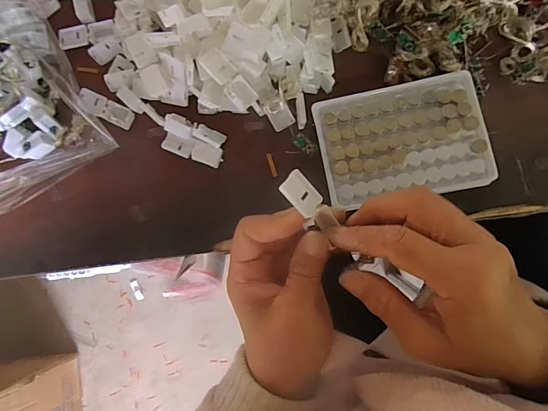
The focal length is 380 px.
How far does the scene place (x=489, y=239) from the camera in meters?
0.212

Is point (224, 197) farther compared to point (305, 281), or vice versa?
point (224, 197)

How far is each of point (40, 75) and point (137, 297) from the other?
81.8 cm

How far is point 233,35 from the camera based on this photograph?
307 millimetres

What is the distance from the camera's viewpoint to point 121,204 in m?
0.354

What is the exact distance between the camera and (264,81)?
34.4 centimetres

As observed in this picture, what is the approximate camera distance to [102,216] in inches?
14.06

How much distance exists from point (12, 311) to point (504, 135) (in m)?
1.264

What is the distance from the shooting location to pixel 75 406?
1011 mm

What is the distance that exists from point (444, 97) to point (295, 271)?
7.51 inches

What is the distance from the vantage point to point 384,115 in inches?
12.60

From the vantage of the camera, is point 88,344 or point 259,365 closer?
point 259,365

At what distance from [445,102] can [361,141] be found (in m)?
0.073

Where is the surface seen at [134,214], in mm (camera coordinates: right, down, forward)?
(-130, 8, 351)

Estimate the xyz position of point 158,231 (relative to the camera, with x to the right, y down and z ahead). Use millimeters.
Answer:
(-106, 24, 346)

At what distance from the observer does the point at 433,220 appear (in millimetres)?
218

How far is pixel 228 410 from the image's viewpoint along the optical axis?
27.1cm

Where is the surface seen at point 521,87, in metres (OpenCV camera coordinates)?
(0.208, -0.099, 0.330)

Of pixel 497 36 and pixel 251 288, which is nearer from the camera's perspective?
pixel 251 288

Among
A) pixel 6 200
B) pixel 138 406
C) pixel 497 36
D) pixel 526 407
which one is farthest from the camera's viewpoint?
pixel 138 406

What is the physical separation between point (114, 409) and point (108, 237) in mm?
912

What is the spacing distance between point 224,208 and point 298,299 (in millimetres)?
131

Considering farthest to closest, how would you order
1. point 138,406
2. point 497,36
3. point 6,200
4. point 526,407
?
point 138,406 → point 497,36 → point 6,200 → point 526,407
